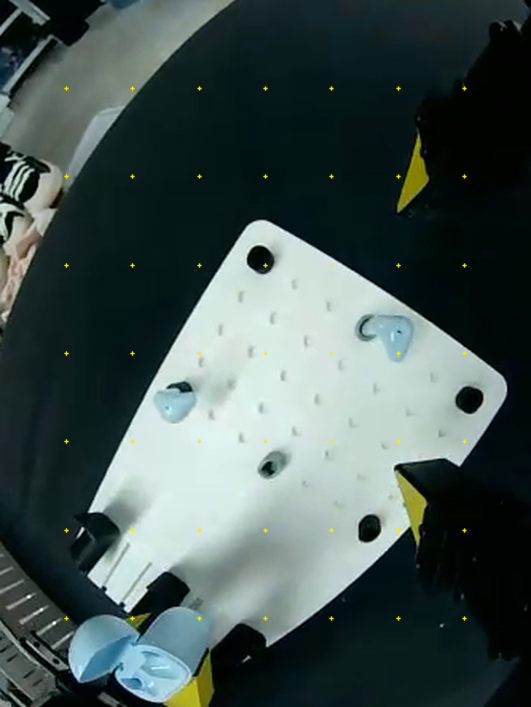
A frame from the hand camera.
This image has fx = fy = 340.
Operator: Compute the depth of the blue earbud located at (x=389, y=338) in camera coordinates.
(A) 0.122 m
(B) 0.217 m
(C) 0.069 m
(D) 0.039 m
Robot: A
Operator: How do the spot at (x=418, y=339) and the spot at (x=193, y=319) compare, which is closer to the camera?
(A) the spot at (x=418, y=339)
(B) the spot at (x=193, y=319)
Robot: A
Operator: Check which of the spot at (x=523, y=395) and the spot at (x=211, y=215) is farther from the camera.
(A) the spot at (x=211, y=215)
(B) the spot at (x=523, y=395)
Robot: A
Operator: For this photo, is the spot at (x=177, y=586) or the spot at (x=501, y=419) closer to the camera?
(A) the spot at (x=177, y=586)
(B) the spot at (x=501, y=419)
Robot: B
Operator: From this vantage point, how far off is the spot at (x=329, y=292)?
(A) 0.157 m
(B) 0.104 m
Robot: A
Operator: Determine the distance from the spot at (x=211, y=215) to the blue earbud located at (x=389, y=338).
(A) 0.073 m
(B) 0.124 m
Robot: B
